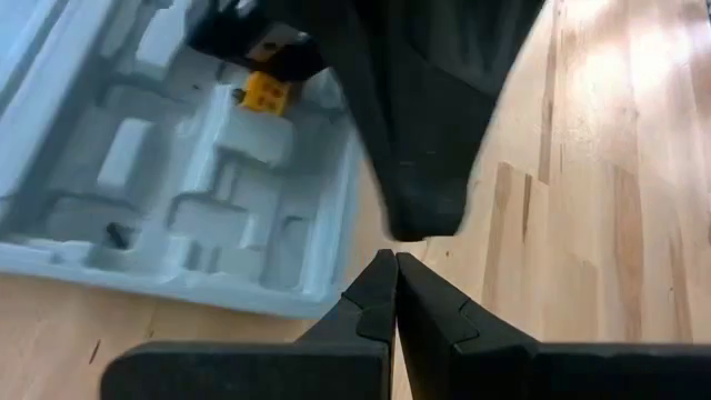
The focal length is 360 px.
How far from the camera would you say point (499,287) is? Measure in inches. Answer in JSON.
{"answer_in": 7.8}
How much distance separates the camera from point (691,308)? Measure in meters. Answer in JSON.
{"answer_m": 0.255}
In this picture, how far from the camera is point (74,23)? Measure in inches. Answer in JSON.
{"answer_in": 5.6}
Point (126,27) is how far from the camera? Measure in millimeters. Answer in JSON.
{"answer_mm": 151}
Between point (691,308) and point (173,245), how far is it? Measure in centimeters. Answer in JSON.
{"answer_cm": 33.7}
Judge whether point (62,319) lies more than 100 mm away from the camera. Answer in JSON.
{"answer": true}
